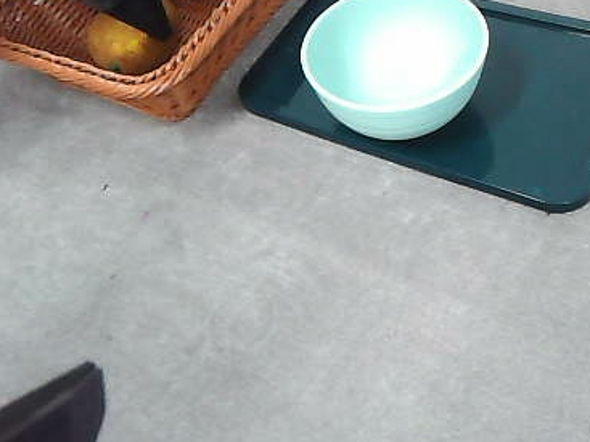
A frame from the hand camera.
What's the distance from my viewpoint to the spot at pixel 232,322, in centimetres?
43.3
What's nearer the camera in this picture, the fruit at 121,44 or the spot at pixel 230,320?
spot at pixel 230,320
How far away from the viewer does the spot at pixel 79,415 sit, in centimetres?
11.9
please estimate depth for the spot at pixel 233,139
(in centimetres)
52.0
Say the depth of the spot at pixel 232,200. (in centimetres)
48.8
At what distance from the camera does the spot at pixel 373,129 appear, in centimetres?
45.5
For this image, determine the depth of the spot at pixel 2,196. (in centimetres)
53.4
